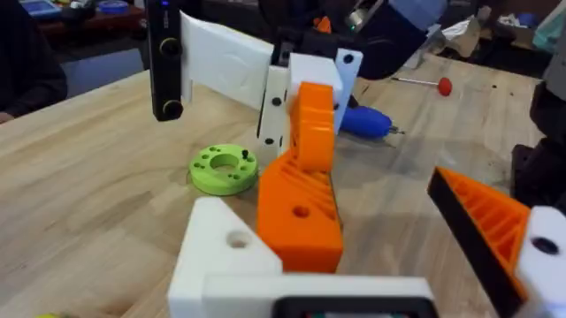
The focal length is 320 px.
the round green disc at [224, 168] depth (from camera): 44 cm
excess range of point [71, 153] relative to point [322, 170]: 28 cm
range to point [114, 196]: 39 cm
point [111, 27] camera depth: 141 cm
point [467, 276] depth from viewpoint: 33 cm
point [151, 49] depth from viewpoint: 29 cm
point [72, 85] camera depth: 133 cm
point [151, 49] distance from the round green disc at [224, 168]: 19 cm
